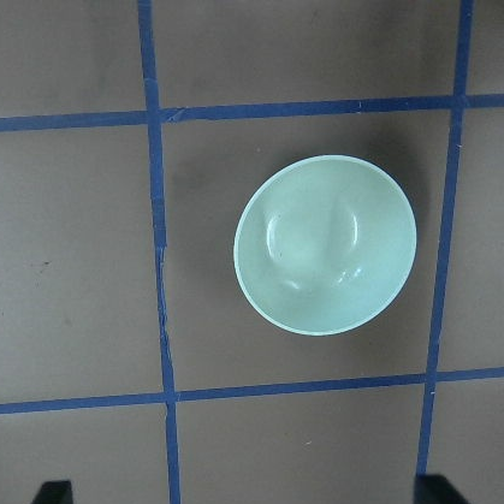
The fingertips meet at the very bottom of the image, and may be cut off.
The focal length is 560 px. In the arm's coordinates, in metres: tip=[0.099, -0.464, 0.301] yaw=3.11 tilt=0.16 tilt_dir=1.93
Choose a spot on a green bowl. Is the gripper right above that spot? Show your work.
Green bowl: pixel (325, 233)
Where the gripper would land: (190, 262)
Error right in the image ~ 0.111 m
Error up in the image ~ 0.022 m
Image right, in the arm's axes = (cos(yaw), sin(yaw)) = (cos(3.11), sin(3.11)) = (-1.000, 0.032)
Image up, in the arm's axes = (-sin(yaw), cos(yaw)) = (-0.032, -1.000)
Move = error right * image right + error up * image up = 0.111 * (-1.000, 0.032) + 0.022 * (-0.032, -1.000) = (-0.112, -0.018) m
New position = tip + move = (0.099, -0.464) + (-0.112, -0.018) = (-0.013, -0.482) m
Distance to move = sqrt((-0.112)**2 + (-0.018)**2) = 0.113 m
Lined up (within 0.02 m)? 0.113 >= 0.02, so no
